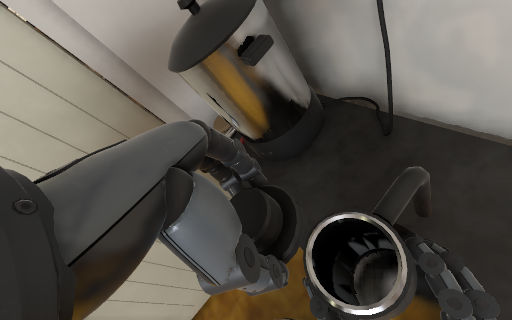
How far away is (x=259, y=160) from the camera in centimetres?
58.2

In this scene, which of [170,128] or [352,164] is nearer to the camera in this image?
[170,128]

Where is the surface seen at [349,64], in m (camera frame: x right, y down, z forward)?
(0.184, -0.188, 0.442)

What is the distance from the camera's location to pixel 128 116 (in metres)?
0.728

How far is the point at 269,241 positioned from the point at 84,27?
658 mm

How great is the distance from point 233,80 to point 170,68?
115mm

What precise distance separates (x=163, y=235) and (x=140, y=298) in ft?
4.249

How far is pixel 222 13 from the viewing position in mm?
325

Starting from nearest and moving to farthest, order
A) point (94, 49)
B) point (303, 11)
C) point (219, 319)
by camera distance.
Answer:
point (303, 11) → point (94, 49) → point (219, 319)

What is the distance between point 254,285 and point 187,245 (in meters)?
0.049

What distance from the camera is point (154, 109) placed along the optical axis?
734mm

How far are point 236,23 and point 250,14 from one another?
1.22 inches

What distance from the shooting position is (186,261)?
90 millimetres

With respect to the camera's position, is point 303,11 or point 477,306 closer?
point 477,306

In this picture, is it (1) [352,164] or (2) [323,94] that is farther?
(2) [323,94]

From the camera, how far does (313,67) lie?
53.8 cm

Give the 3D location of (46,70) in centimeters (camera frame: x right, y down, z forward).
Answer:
(-54.3, -23.2, 58.1)

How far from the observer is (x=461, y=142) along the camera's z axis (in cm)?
35.2

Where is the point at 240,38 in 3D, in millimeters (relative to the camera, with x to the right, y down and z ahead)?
(-23, -179, 330)

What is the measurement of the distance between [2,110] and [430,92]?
948mm

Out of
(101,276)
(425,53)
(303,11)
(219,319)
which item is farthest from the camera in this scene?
(219,319)

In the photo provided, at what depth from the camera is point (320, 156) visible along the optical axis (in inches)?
19.07

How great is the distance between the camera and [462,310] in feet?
0.477
